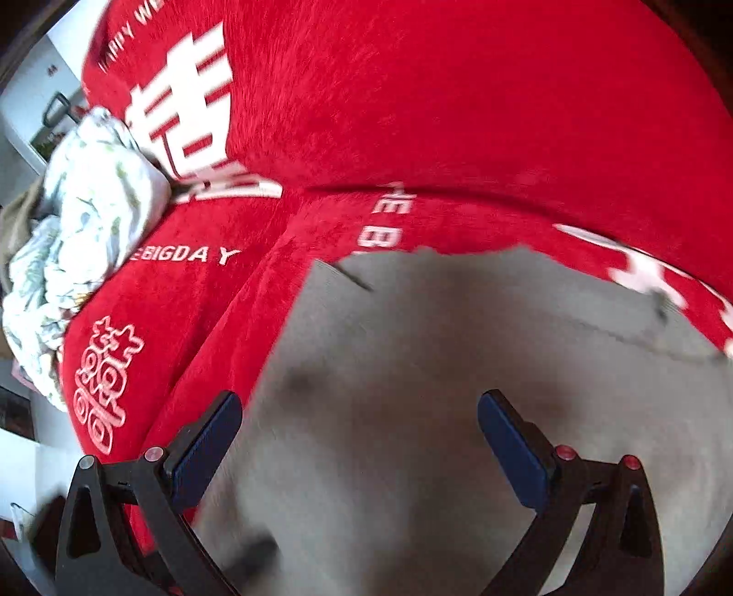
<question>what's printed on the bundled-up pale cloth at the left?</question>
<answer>It has a scattered blue, green and yellowish print on a white background.</answer>
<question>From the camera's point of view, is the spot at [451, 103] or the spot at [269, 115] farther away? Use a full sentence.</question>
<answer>Given the spot at [269, 115] and the spot at [451, 103], the farther one from the lens is the spot at [269, 115].</answer>
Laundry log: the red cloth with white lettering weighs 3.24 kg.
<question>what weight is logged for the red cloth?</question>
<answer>3.24 kg</answer>
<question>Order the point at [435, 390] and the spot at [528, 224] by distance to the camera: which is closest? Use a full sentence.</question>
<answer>In this photo, of the point at [435, 390] and the spot at [528, 224], the one closer to the camera is the point at [435, 390].</answer>
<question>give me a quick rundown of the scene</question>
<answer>A wrist or gripper camera looks down at a grey piece of fabric lying on a large red cloth with white lettering and Chinese-style symbols. A crumpled pale printed cloth sits at the left edge. Two dark gripper fingers with blue pads come in from the bottom.</answer>
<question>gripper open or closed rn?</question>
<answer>Open</answer>
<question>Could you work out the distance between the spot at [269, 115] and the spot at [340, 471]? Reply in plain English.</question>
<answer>Straight-line distance, the spot at [269, 115] to the spot at [340, 471]: 295 millimetres.</answer>
